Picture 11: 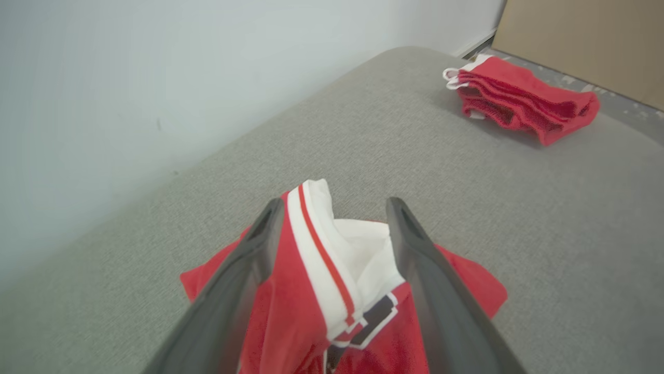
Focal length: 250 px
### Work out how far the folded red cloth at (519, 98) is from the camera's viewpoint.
10.7 inches

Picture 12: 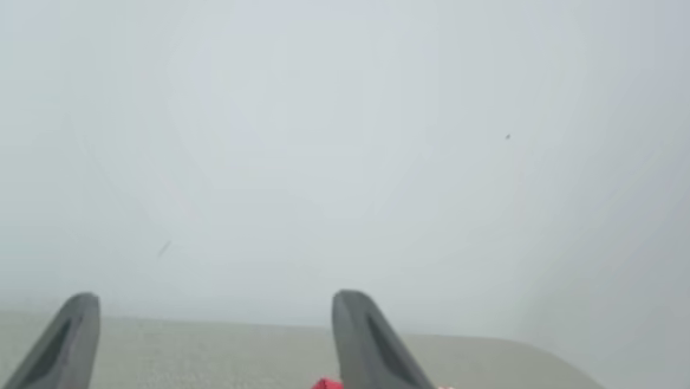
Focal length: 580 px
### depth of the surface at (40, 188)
18.8 inches

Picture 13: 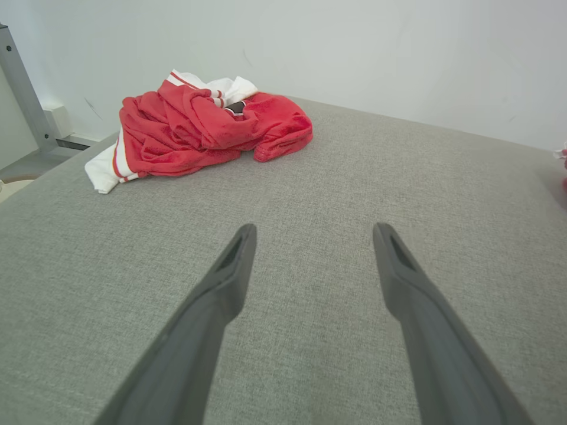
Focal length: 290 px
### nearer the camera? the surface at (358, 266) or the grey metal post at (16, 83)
the surface at (358, 266)

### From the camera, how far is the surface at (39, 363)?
7.0 inches

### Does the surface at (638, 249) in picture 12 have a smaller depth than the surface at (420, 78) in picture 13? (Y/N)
N

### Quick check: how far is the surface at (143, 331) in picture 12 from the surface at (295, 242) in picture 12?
10.7 inches

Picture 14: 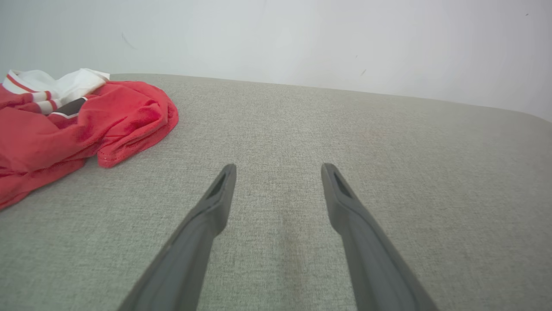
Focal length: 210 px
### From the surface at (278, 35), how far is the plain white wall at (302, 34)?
2.1 inches

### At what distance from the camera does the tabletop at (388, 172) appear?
8.3 inches

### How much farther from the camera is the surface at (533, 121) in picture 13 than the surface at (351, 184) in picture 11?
10.5 inches

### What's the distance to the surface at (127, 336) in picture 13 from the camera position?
7.2 inches

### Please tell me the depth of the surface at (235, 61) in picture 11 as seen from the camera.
16.4 inches

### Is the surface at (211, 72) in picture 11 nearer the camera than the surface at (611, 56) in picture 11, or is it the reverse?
the surface at (211, 72) in picture 11

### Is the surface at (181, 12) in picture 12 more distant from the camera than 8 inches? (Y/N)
Y

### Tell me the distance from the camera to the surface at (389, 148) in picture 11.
11.7 inches

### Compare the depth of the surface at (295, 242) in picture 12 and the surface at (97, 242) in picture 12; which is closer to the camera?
the surface at (97, 242) in picture 12

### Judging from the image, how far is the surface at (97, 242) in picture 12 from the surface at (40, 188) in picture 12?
2.9 inches

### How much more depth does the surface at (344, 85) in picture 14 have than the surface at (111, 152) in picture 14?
15.4 inches

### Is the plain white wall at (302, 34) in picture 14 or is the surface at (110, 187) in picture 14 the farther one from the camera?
the plain white wall at (302, 34) in picture 14

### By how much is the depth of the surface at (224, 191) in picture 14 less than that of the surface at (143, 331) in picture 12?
11.9 inches

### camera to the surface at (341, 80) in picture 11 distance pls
16.3 inches

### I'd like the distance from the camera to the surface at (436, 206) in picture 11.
9.8 inches

